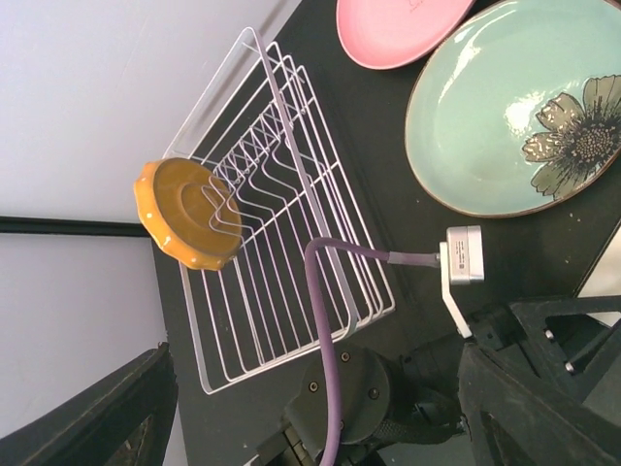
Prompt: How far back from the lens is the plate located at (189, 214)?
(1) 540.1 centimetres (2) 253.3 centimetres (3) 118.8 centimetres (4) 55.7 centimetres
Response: (4) 55.7 centimetres

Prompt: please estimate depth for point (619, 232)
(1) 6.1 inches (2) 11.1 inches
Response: (2) 11.1 inches

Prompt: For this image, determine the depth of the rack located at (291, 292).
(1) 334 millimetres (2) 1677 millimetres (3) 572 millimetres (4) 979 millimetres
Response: (3) 572 millimetres

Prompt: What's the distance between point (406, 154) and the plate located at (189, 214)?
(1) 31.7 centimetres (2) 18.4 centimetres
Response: (1) 31.7 centimetres

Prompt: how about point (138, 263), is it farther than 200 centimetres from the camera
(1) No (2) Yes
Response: (1) No

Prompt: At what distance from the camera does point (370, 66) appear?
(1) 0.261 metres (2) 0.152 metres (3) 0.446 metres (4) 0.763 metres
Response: (3) 0.446 metres

